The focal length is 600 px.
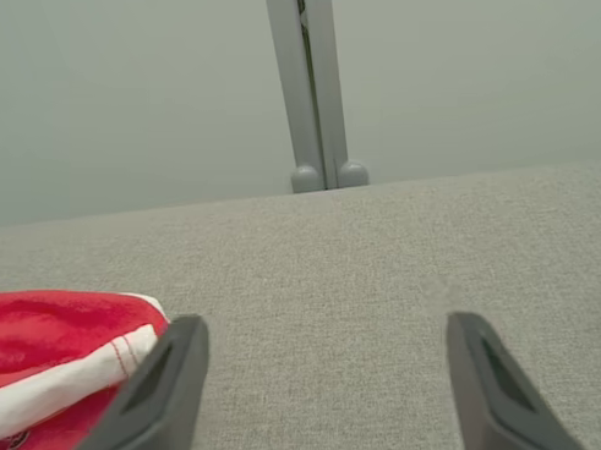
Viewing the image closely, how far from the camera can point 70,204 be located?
0.894 m

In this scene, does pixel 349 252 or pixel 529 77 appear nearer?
pixel 349 252

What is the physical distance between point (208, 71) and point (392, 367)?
0.583 meters

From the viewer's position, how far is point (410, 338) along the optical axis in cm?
31.0

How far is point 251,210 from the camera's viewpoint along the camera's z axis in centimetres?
47.3

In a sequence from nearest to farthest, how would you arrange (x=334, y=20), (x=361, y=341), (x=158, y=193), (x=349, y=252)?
1. (x=361, y=341)
2. (x=349, y=252)
3. (x=334, y=20)
4. (x=158, y=193)

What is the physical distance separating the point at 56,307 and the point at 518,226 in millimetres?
284

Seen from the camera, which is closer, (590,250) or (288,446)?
(288,446)

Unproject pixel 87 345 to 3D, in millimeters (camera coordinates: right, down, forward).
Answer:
(-109, 62, 308)

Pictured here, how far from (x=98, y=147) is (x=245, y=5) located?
28.3 cm

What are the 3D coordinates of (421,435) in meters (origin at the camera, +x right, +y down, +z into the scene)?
(0.053, 0.092, 0.257)

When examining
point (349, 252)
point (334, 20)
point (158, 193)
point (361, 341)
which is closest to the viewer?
point (361, 341)

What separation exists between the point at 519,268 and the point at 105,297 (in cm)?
23.3

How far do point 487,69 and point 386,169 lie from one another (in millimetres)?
179

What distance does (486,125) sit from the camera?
2.593ft

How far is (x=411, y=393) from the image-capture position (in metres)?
0.277

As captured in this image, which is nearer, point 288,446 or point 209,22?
point 288,446

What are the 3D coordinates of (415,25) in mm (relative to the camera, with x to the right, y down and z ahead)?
(137, -236, 741)

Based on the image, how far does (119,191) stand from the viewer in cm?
88.0

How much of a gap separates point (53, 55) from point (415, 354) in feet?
2.217

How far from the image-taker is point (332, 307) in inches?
13.42

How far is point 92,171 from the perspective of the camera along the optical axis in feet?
2.845

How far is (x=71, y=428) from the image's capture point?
0.243 m
